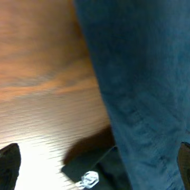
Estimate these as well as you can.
**Question:** gripper axis vs the navy garment @ (183, 79): inside 40 mm?
**Answer:** No

**Question:** remaining gripper advance to the navy garment @ (183, 79)? I need it in millimeters.
**Answer:** 112 mm

